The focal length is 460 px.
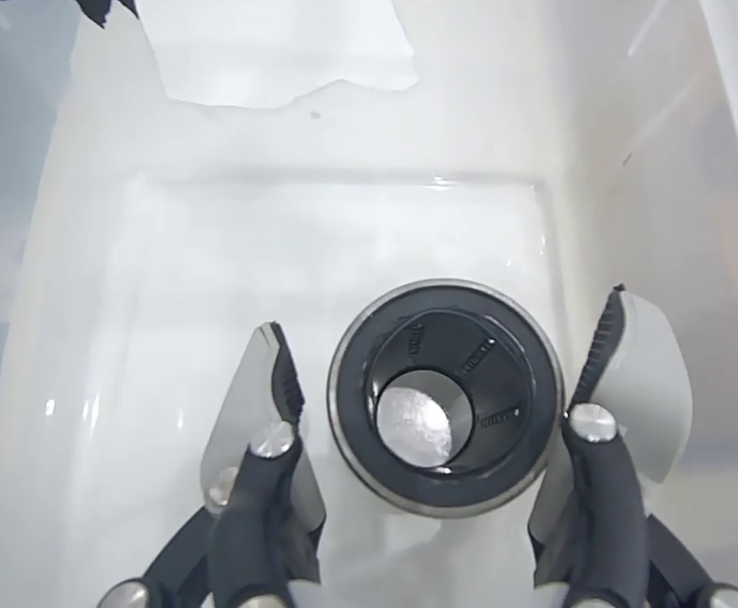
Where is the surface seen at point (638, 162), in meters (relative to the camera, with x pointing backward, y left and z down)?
(-0.120, -0.076, -0.041)

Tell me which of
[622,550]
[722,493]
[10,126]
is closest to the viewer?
[622,550]

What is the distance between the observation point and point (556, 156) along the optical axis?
0.172 meters

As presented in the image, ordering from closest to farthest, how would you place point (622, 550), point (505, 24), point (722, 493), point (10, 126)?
point (622, 550) → point (722, 493) → point (505, 24) → point (10, 126)

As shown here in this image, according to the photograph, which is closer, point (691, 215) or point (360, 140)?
point (691, 215)

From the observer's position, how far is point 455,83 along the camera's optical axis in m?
0.145

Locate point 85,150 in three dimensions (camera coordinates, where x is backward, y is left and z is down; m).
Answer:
(-0.180, 0.102, -0.055)

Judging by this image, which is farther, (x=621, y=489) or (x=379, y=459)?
(x=379, y=459)

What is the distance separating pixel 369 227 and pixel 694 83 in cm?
12.0

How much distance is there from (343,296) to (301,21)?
3.51 inches

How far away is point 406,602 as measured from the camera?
0.466 feet

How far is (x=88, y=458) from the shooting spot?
0.164m

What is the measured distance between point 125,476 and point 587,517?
0.151 m

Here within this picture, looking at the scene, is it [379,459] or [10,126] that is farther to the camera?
[10,126]

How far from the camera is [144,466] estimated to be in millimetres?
162

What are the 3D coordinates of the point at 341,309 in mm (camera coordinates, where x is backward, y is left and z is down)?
(-176, 11, 2)

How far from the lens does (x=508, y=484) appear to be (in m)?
0.087

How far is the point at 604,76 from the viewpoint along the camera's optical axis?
133 millimetres

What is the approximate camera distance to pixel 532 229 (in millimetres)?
180

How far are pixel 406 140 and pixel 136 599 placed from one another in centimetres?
15.4

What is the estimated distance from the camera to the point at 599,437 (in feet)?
0.254

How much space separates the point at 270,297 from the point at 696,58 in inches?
6.00

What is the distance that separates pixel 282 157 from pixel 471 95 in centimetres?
7.8
